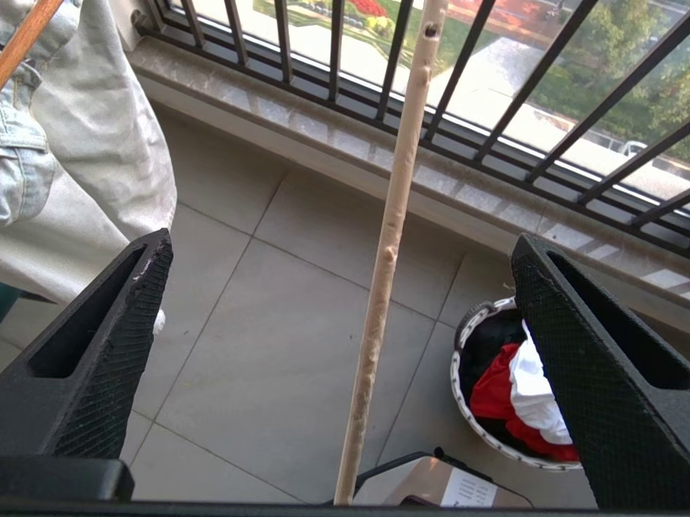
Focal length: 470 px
Question: Estimate the distance from the camera to the spot at pixel (389, 475).
Answer: Roughly 1.04 m

Question: basket visible? Yes or no?
Answer: Yes

Question: Give me the range from the camera to the spot at pixel (171, 448).
Answer: Roughly 1.27 m

